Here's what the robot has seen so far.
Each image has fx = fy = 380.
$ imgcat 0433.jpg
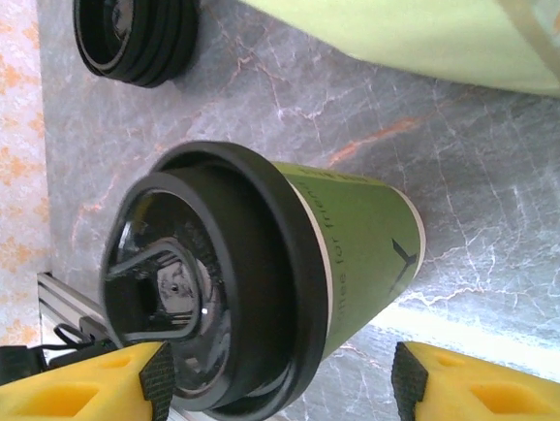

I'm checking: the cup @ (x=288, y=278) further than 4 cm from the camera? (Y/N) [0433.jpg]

Y

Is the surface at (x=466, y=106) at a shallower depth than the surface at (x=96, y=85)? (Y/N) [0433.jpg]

Y

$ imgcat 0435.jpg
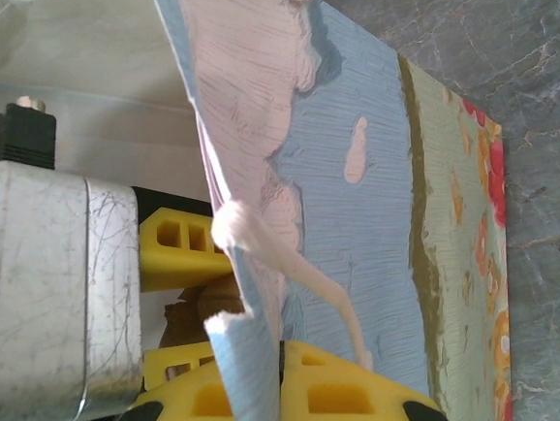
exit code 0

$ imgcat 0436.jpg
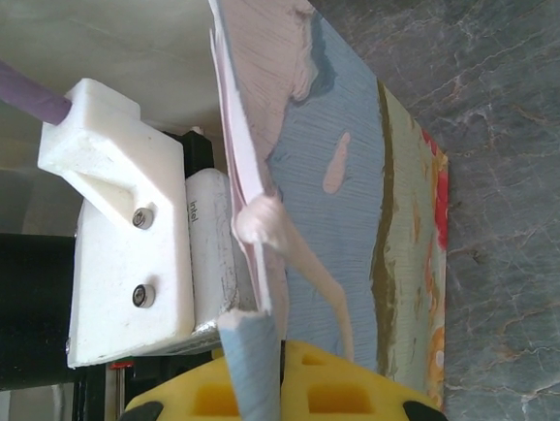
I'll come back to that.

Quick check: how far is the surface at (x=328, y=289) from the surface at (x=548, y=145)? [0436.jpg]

about 22 cm

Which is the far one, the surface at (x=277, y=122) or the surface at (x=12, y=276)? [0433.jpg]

the surface at (x=12, y=276)

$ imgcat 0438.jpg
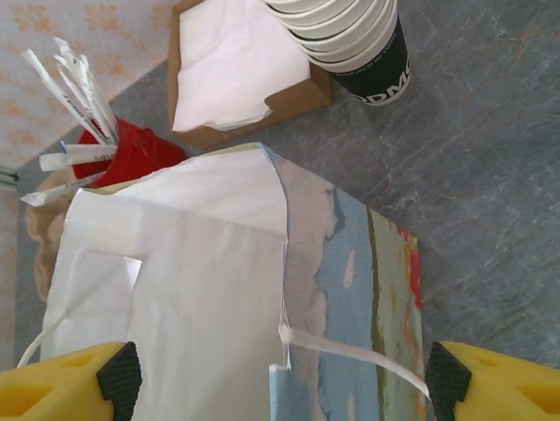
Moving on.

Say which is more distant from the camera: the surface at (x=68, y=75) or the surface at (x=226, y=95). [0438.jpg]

the surface at (x=226, y=95)

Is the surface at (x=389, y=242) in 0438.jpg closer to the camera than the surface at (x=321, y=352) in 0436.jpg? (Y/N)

N

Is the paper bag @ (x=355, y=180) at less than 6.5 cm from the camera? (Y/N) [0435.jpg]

N

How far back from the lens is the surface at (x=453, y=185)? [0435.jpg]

about 19 cm

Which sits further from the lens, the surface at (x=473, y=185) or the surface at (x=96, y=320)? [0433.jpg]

the surface at (x=96, y=320)

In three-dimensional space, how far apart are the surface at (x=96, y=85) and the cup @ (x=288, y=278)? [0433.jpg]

about 42 cm

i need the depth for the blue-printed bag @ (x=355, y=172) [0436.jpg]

about 13 cm

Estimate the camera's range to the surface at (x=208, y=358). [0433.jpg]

about 10 cm

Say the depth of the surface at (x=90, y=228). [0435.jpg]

about 6 cm

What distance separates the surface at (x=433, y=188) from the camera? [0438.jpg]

about 36 cm

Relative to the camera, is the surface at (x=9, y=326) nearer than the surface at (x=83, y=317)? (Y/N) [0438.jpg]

N

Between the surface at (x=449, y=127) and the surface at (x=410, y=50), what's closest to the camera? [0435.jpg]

the surface at (x=449, y=127)

